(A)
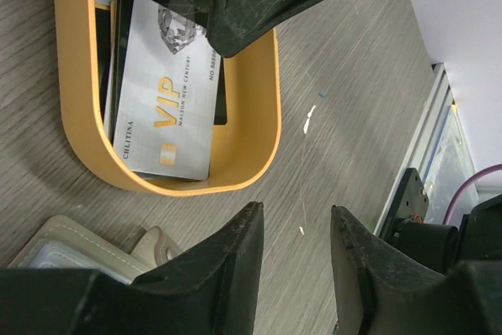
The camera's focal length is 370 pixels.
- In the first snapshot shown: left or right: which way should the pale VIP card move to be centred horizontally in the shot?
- right
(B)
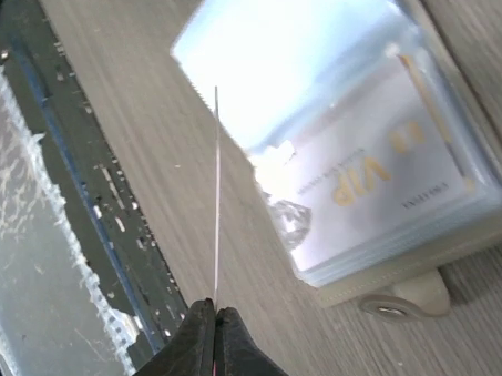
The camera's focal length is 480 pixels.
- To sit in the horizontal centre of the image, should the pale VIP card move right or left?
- left
